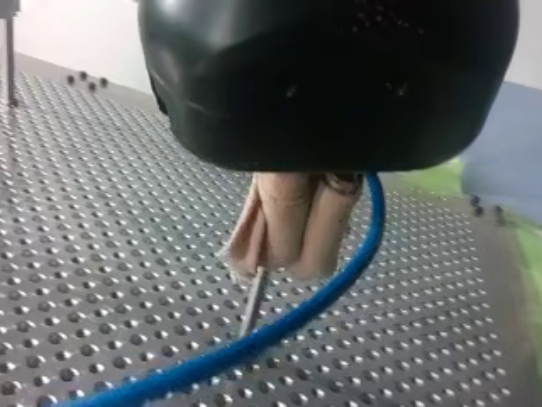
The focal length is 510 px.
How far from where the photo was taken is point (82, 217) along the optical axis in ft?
1.349

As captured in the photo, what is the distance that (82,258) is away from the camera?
1.195ft

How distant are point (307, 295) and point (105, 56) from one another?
907mm

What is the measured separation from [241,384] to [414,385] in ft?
0.377

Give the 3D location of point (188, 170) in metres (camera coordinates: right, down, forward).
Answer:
(-0.084, -0.034, 0.529)

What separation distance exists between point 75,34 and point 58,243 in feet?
2.876

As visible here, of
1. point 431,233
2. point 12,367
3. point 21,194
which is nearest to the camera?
point 12,367

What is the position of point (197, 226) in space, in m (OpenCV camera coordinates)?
(-0.063, 0.020, 0.439)

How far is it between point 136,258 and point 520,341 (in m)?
0.304

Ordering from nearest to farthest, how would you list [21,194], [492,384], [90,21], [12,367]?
[12,367] < [492,384] < [21,194] < [90,21]

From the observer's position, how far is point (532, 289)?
0.483 meters

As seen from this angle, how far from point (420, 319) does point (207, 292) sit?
0.546 ft

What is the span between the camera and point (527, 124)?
35.58 inches

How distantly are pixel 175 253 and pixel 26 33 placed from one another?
0.955 m

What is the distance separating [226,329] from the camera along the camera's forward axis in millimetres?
335

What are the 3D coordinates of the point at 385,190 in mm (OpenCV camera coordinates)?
(135, -15, 609)

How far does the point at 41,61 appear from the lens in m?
0.706

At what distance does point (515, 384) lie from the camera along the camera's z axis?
355 mm

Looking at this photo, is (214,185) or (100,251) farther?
(214,185)

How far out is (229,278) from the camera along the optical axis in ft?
1.275

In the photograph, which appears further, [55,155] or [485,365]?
[55,155]

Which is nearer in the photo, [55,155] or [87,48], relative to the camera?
[55,155]

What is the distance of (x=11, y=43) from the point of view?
21.30 inches
